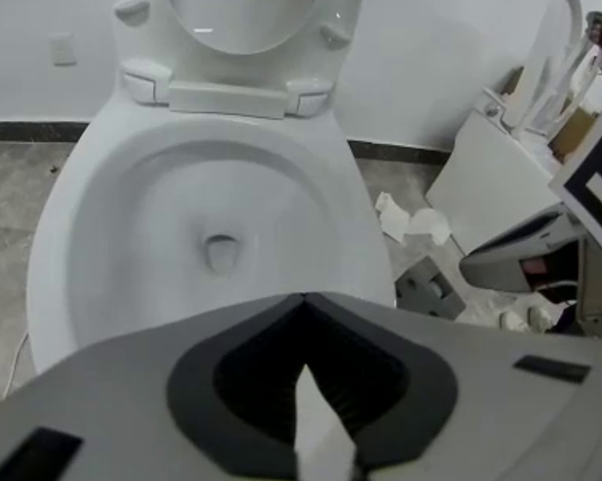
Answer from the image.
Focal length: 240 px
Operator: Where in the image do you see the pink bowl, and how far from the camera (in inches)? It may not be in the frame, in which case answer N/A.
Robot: N/A
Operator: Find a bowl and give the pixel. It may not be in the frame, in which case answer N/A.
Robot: (x=216, y=190)
